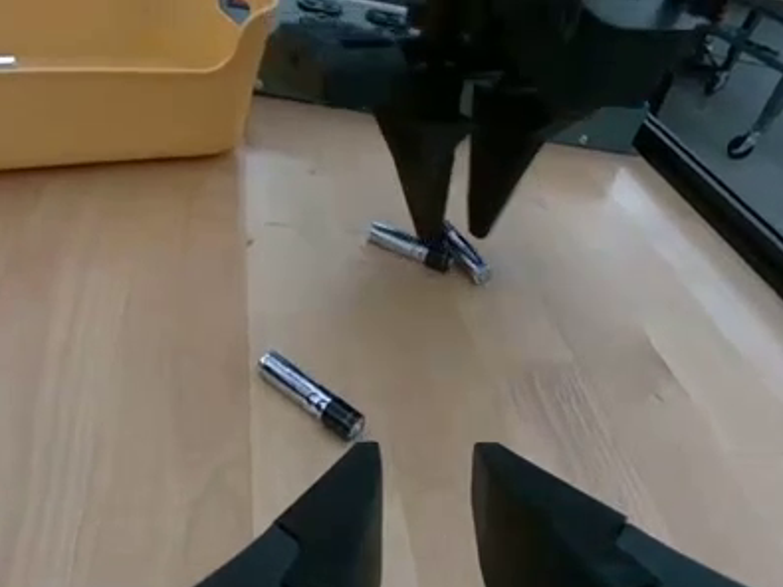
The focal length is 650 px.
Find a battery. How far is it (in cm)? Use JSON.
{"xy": [294, 383], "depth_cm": 22.4}
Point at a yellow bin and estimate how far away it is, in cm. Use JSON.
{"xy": [127, 84], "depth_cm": 28.8}
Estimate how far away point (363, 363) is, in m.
0.250
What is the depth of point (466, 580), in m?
0.188
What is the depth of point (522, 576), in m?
0.082
